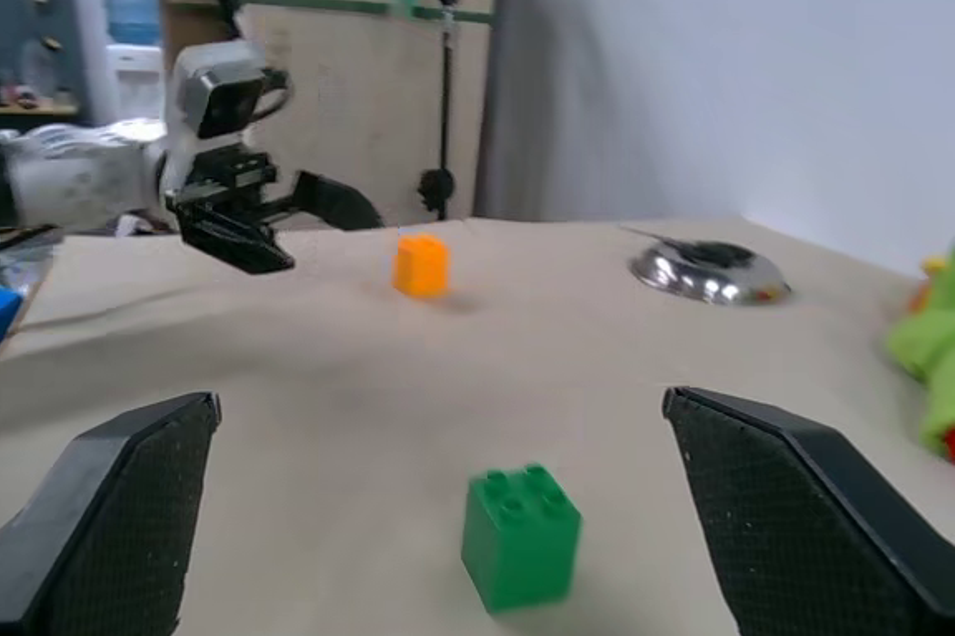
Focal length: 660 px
Teleop here, how wide is the orange-yellow cube at (421, 260) so I can set the jaws? No need to be exact. It's about 0.04m across.
From where this photo was taken, how far away is the orange-yellow cube at (421, 260)? No need to be exact. The depth is 0.51m.
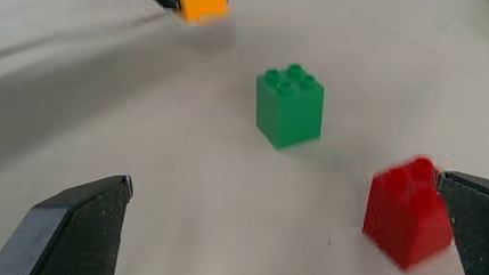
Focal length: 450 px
Teleop here, how wide is the green cube at (291, 96) so I can set the jaws? No need to be exact. It's about 0.04m across.
From where this photo was taken, how far away is the red cube at (407, 221)? No need to be exact. The depth is 0.20m.
